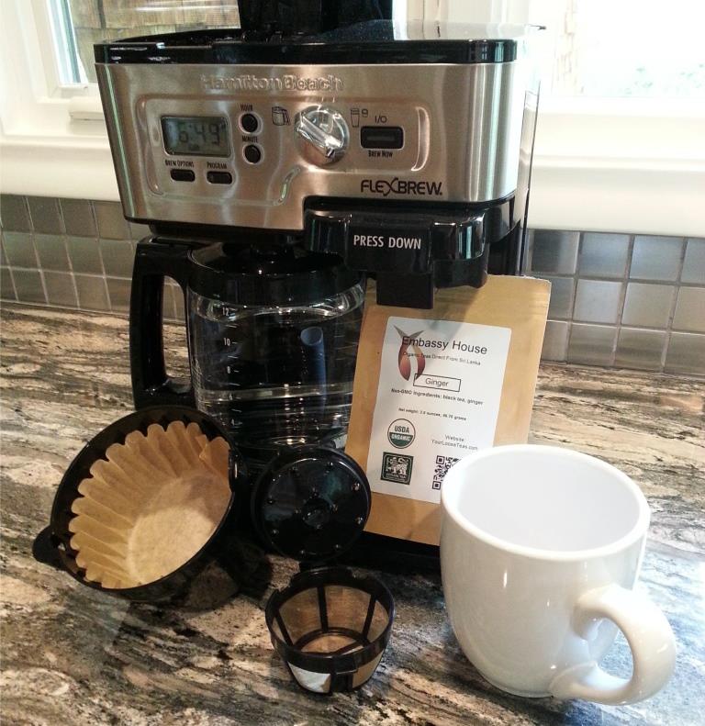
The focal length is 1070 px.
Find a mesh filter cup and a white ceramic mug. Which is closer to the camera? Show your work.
Mesh filter cup: pixel (320, 595), depth ≈ 57.0 cm
White ceramic mug: pixel (549, 574), depth ≈ 48.5 cm
Depths: 48.5 < 57.0
Closer to the camera: white ceramic mug
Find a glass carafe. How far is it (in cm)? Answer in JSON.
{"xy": [253, 340], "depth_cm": 63.4}
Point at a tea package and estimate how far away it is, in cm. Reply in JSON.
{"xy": [441, 393], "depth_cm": 59.8}
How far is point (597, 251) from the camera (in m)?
0.813
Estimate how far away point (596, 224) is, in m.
0.787
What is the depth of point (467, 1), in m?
0.797
